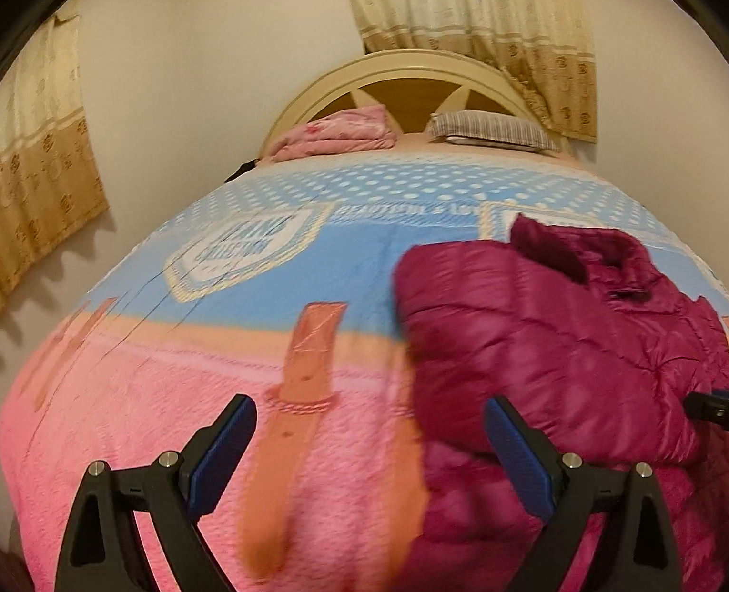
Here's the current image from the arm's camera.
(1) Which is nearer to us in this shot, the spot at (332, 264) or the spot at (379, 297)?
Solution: the spot at (379, 297)
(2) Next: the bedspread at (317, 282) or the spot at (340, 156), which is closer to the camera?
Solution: the bedspread at (317, 282)
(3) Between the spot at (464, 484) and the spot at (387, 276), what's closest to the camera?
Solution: the spot at (464, 484)
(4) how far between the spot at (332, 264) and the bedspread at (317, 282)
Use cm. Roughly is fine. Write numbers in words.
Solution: four centimetres
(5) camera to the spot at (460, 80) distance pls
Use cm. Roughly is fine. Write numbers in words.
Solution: one hundred twenty-three centimetres
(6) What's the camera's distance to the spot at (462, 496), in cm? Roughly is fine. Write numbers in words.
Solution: thirteen centimetres
